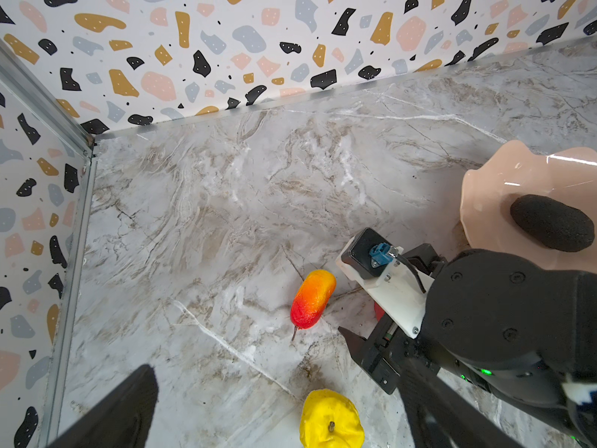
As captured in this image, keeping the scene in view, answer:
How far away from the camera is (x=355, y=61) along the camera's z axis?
539mm

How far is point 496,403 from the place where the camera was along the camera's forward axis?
0.31m

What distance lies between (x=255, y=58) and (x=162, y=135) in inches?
9.05

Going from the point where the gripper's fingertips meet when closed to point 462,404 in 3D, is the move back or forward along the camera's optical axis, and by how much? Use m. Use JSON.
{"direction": "back", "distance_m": 0.019}

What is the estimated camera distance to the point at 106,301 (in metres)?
0.35

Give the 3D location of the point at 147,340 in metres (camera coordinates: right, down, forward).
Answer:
(-0.215, 0.154, 0.330)

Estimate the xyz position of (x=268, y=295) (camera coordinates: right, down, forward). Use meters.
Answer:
(-0.046, 0.099, 0.360)

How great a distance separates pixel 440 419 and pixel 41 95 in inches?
25.86

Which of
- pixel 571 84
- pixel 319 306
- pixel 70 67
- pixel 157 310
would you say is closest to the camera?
pixel 319 306

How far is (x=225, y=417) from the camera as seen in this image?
0.968 ft

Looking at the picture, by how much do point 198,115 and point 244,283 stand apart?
1.231ft

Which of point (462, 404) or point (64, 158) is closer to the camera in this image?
point (462, 404)

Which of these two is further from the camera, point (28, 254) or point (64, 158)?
point (64, 158)

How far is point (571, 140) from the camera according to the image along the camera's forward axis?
1.582 feet

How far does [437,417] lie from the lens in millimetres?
75

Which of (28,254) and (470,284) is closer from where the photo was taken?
(470,284)

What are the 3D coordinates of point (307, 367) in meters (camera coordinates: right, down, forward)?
(0.010, 0.176, 0.321)

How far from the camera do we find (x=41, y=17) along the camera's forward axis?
347 millimetres

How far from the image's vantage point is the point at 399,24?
1.653ft

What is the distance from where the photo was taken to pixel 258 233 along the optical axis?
401mm

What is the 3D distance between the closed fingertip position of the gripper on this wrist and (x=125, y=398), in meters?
0.05

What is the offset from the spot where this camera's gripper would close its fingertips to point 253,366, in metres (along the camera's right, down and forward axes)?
(-0.052, 0.122, 0.228)

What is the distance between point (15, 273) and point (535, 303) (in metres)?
0.57

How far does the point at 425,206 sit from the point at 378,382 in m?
0.28

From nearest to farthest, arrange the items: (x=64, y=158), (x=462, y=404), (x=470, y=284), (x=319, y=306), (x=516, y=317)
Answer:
(x=462, y=404)
(x=516, y=317)
(x=470, y=284)
(x=319, y=306)
(x=64, y=158)

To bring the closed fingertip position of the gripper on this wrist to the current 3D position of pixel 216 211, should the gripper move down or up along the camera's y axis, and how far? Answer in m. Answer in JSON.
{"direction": "up", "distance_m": 0.073}

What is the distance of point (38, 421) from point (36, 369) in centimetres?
6.7
